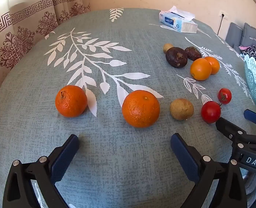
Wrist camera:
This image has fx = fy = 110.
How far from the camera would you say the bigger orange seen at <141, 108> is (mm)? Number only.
102
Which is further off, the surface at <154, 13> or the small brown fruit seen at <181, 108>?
surface at <154, 13>
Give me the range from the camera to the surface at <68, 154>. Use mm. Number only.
81
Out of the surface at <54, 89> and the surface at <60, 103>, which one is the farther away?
surface at <54, 89>
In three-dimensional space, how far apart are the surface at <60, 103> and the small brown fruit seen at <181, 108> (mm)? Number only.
129
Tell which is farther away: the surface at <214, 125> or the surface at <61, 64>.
surface at <61, 64>
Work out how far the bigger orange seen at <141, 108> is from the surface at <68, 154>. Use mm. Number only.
77
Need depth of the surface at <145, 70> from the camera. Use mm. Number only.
173
